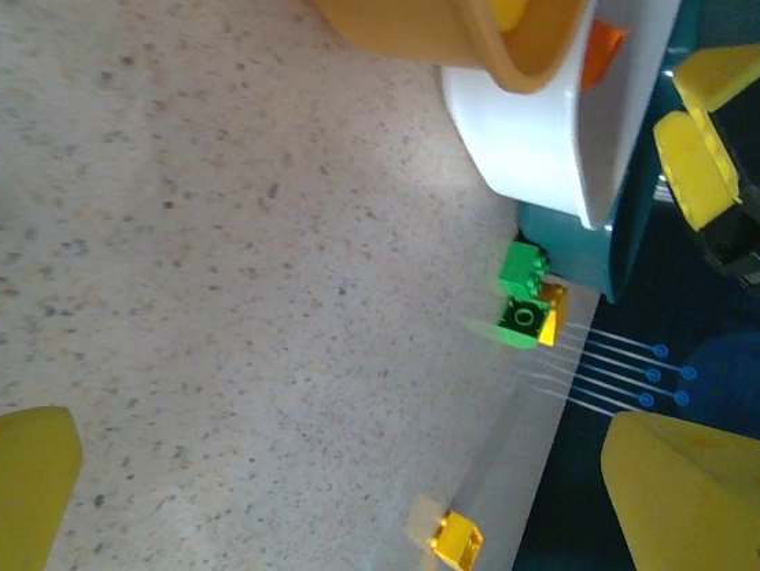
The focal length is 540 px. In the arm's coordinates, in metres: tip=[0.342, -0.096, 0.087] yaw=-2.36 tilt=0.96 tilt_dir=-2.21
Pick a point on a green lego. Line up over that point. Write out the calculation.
Green lego: pixel (526, 268)
Going straight down, the gripper lands at: (97, 315)
Offset right in the image ≈ 0.299 m
Offset up in the image ≈ -0.084 m (measured in the arm's xy plane; from this camera angle, the point appears above the landing spot)
Image right, in the arm's axes = (cos(yaw), sin(yaw)) = (cos(-2.36), sin(-2.36)) = (-0.710, -0.704)
Image up, in the arm's axes = (-sin(yaw), cos(yaw)) = (0.704, -0.710)
Move = offset right × image right + offset up × image up = 0.299 × (-0.710, -0.704) + (-0.084) × (0.704, -0.710) = (-0.271, -0.151) m
New position = tip + move = (0.342, -0.096) + (-0.271, -0.151) = (0.071, -0.247) m
Length of the move = √((-0.271)² + (-0.151)²) = 0.310 m
Lined up before moving (within 0.02 m)? 0.310 ≥ 0.02, so no
